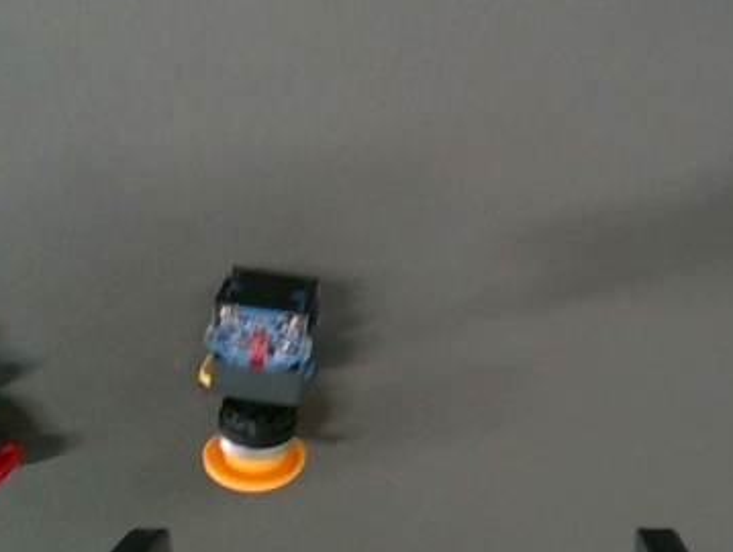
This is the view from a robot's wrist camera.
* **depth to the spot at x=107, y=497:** 13.9 inches
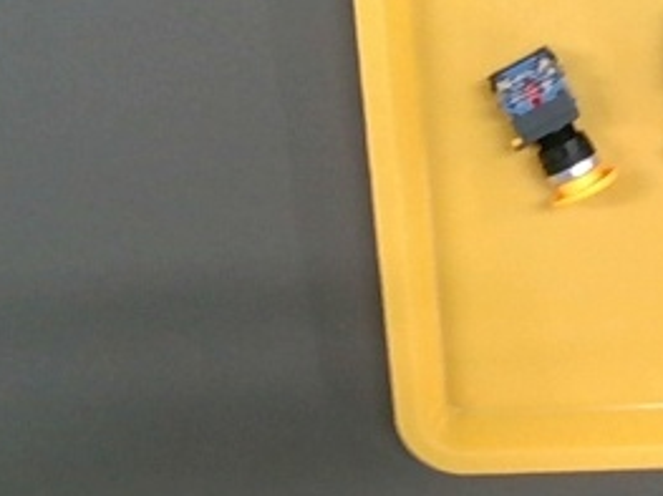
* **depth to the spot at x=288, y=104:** 21.1 inches
